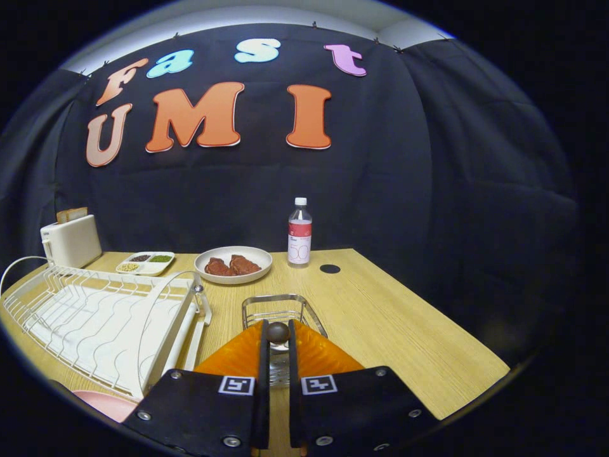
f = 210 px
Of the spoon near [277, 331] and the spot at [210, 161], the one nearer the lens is the spoon near [277, 331].
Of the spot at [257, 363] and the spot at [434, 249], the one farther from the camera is the spot at [434, 249].
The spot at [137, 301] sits 25 cm from the camera.
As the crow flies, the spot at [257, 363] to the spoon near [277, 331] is 4 cm.
